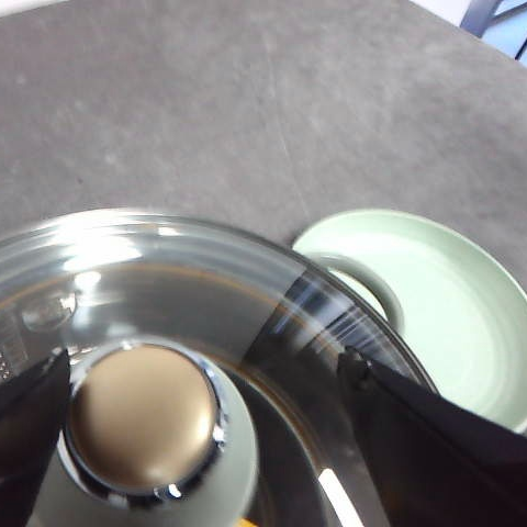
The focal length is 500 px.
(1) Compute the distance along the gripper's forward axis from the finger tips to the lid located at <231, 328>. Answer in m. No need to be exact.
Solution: 0.11m
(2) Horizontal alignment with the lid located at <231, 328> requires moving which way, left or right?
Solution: right
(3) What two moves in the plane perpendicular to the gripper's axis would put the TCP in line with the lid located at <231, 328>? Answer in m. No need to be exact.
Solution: right by 0.01m, then down by 0.05m
